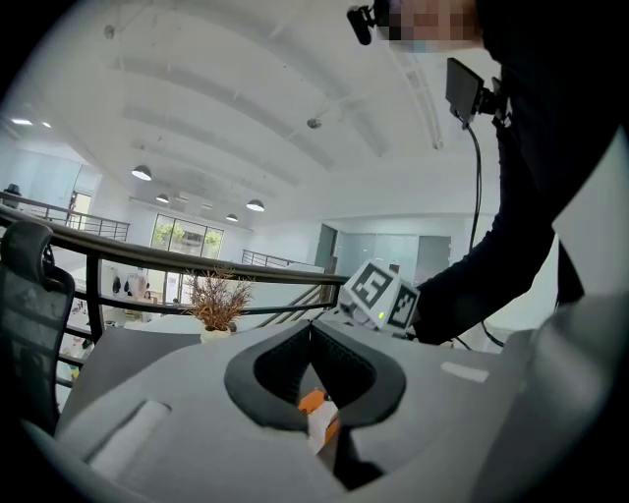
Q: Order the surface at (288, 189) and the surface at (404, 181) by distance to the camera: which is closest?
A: The surface at (404, 181)
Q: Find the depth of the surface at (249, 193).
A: 16.7 ft
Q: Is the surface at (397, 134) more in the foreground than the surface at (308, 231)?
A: Yep
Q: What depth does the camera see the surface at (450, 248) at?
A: 9.6 ft
